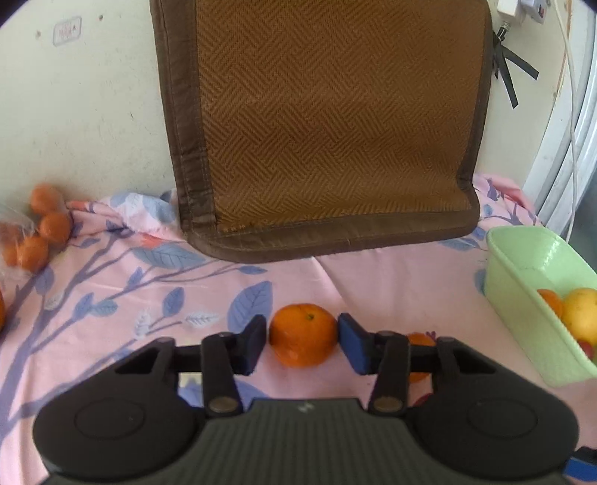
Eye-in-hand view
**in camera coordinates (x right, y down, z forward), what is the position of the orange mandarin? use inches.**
(0.0, 1.6, 5.4)

